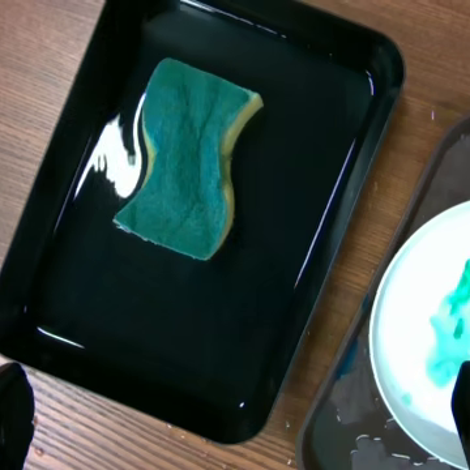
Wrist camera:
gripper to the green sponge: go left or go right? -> Left.
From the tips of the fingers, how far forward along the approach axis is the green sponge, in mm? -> 186 millimetres.
